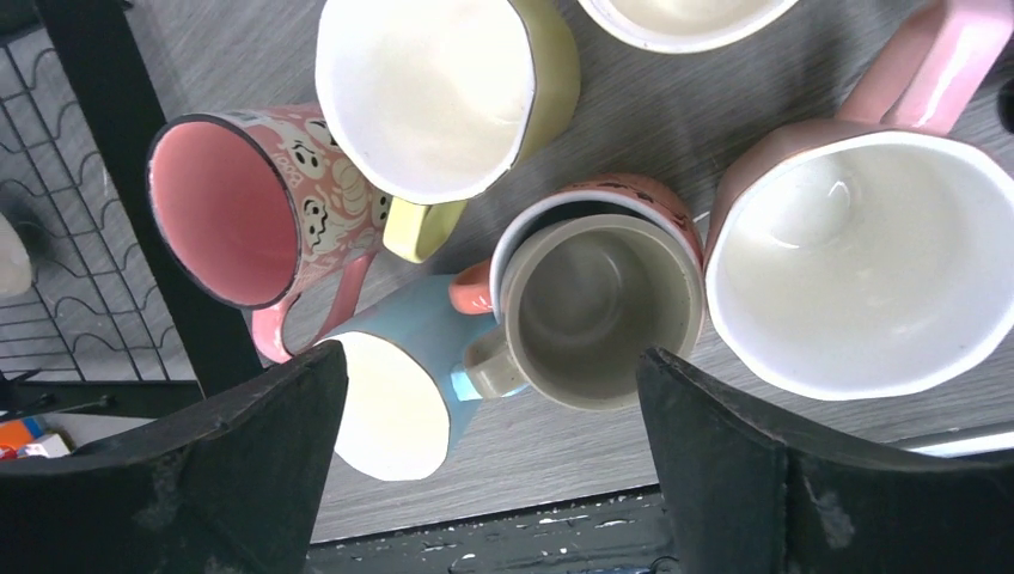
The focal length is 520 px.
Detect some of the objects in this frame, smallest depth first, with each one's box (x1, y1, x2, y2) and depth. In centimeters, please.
gray mug: [464, 214, 704, 410]; 21.3 cm
pink mug: [705, 0, 1014, 401]; 21.7 cm
yellow mug: [316, 0, 580, 263]; 22.4 cm
pink mug: [450, 173, 703, 320]; 23.5 cm
light blue mug: [324, 275, 496, 481]; 23.7 cm
pink cartoon mug: [147, 104, 390, 362]; 25.9 cm
black wire rack: [0, 0, 259, 421]; 45.3 cm

